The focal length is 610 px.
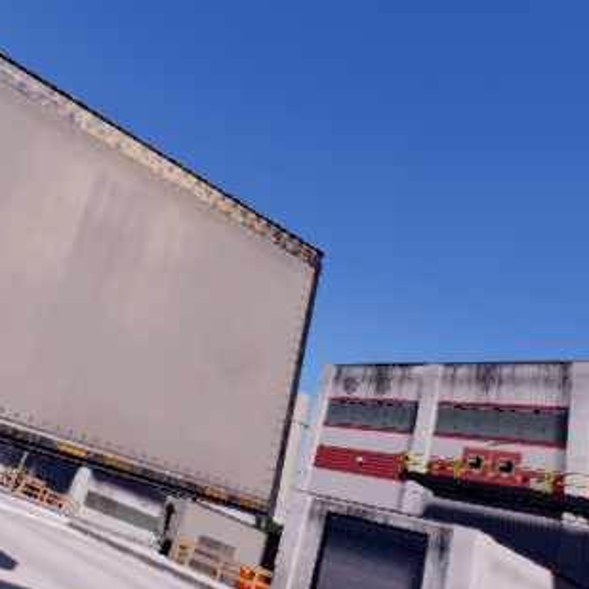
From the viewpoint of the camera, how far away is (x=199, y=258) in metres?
5.81

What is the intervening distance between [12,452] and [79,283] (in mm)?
75803

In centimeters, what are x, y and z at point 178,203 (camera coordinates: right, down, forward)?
(-113, -88, 570)

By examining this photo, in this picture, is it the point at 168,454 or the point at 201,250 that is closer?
the point at 168,454

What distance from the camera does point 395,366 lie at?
40639 mm

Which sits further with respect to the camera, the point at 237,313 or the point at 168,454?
the point at 237,313

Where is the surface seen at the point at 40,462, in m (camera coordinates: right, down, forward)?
(-27.85, 18.37, 64.43)

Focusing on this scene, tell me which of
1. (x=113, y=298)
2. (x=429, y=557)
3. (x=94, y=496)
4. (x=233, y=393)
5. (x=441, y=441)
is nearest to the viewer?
(x=113, y=298)

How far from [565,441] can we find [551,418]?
1.26 meters

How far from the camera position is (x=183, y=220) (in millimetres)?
5727

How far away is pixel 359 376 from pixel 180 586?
22.4 m

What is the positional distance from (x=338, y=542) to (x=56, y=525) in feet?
44.3

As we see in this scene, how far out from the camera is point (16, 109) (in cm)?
459

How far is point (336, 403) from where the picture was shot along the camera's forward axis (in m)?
42.6

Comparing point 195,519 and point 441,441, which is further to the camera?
point 195,519

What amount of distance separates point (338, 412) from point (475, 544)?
18.6 meters

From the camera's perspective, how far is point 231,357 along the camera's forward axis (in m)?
5.98

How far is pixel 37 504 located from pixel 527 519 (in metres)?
35.8

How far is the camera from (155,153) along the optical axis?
5.61 meters

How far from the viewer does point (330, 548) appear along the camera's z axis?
2813 centimetres

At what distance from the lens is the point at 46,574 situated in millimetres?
10959

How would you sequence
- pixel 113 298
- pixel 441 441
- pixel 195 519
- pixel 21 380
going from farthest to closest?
pixel 195 519 > pixel 441 441 > pixel 113 298 > pixel 21 380

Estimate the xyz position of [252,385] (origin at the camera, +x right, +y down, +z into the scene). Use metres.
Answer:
(-0.46, 0.89, 6.13)
